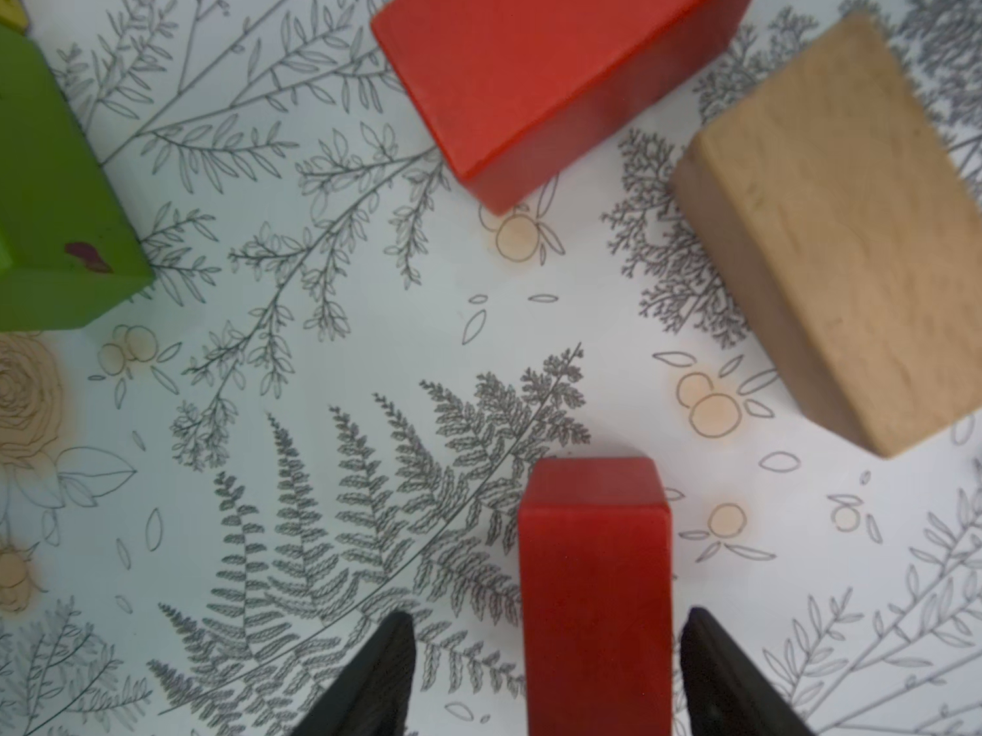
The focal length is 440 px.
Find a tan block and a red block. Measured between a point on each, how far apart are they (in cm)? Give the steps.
Tan block: pixel (824, 199), depth ≈ 6.7 cm
Red block: pixel (593, 516), depth ≈ 7.9 cm
Gap in the image plane ≈ 5.9 cm
Depth gap = 7.9 - 6.7 = 1.2 cm
Total distance = sqrt(gap in the image plane^2 + depth gap^2) = sqrt(5.9^2 + 1.2^2) = 6.0 cm
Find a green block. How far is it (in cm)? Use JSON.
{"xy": [22, 248], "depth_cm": 8.8}
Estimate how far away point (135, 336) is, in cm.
11.8
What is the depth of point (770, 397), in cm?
10.0
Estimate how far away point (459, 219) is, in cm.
10.3
